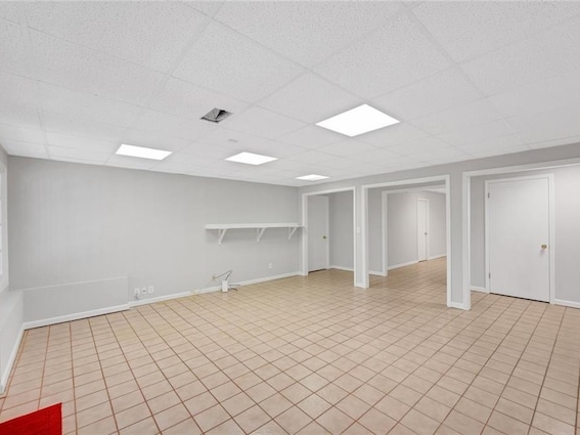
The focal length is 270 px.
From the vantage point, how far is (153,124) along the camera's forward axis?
2.74 metres

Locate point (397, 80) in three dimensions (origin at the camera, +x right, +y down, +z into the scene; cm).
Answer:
(74, -94, 186)

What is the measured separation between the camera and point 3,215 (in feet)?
12.4

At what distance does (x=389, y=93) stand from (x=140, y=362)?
137 inches

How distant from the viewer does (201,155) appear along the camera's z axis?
395 cm

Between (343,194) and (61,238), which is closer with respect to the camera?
(61,238)

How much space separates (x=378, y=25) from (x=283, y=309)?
411cm

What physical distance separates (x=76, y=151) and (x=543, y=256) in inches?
294

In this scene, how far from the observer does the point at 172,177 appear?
5409 millimetres

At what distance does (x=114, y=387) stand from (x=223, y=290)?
334 cm

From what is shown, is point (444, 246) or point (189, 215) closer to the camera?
point (189, 215)

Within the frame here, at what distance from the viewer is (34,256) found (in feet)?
13.4

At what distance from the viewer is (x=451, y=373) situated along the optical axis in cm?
255

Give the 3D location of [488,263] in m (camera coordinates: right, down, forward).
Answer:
(3.90, 0.90, 5.24)

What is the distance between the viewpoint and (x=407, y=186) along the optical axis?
22.2 ft

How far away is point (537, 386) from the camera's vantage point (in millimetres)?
2323

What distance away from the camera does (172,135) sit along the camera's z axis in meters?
3.09

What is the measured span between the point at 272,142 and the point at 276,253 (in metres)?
4.20

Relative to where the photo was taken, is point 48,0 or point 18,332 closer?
point 48,0

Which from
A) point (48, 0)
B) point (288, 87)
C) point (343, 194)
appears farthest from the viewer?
point (343, 194)

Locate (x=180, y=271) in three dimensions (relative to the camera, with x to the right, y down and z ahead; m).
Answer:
(-2.14, 1.07, 5.47)

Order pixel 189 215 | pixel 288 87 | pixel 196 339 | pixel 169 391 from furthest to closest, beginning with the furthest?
1. pixel 189 215
2. pixel 196 339
3. pixel 169 391
4. pixel 288 87

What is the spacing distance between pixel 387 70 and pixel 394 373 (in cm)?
260
